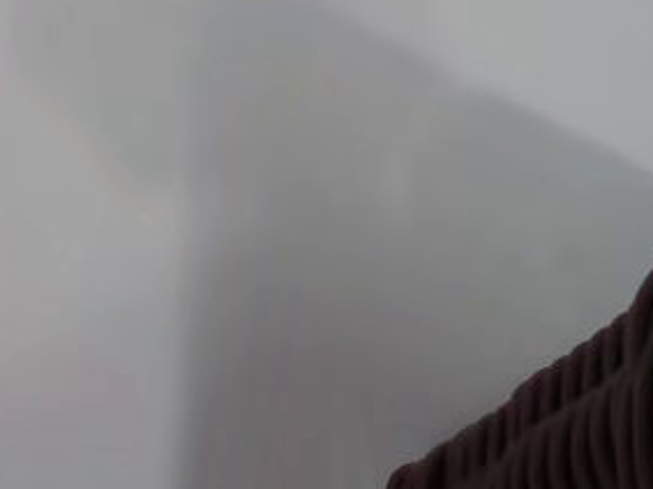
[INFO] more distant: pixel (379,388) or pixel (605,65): Pixel (605,65).
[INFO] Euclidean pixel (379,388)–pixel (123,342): 71 millimetres.
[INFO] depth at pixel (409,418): 331 millimetres.
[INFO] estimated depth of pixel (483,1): 427 millimetres.
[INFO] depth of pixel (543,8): 451 millimetres.
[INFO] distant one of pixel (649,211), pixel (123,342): Pixel (649,211).
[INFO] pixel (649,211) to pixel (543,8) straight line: 73 millimetres.
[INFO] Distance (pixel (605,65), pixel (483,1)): 60 millimetres.
